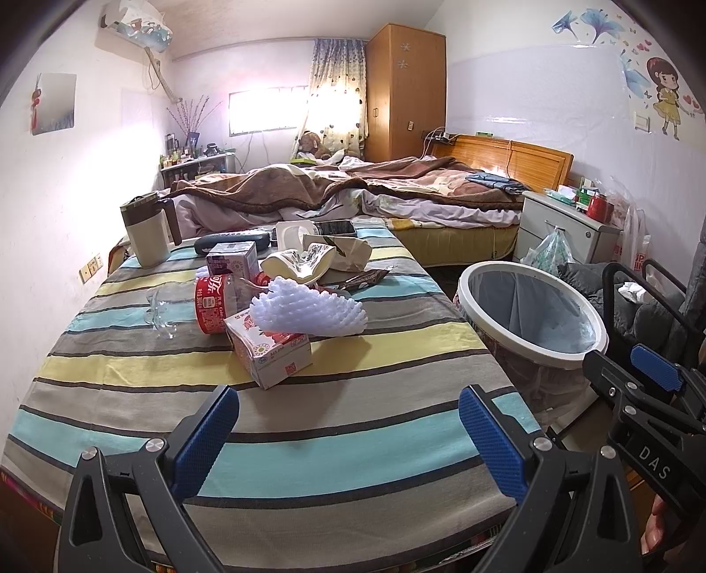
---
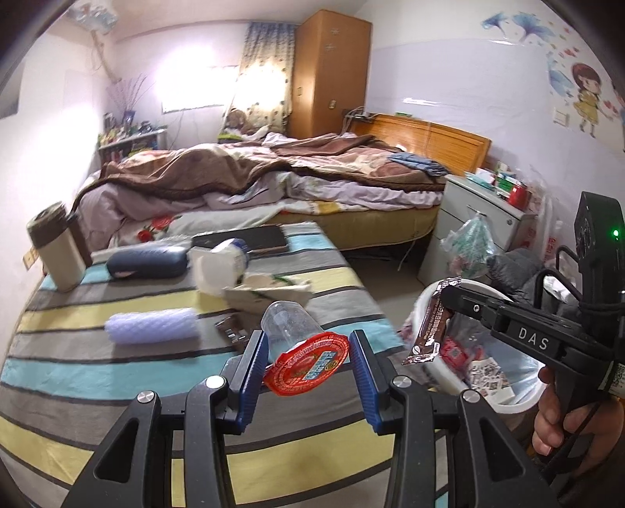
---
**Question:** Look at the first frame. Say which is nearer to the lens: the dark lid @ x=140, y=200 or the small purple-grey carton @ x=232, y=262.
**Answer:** the small purple-grey carton

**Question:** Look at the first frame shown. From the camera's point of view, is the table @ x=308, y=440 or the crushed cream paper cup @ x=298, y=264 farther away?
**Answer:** the crushed cream paper cup

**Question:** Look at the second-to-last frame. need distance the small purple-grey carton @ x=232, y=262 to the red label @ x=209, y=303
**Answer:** about 6 centimetres

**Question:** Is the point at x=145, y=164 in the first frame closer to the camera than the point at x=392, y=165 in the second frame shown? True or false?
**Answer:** false

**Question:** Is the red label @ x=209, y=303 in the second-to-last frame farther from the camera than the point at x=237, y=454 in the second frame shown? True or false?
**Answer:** true

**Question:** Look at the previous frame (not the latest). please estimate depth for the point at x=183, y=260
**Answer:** about 43 centimetres

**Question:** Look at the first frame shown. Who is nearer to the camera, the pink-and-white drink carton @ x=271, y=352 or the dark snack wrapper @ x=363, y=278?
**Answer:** the pink-and-white drink carton

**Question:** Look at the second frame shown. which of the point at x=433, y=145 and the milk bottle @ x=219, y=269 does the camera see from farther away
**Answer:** the point at x=433, y=145

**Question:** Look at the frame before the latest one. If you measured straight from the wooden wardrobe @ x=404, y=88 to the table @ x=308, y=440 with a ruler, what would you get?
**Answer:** about 257 centimetres

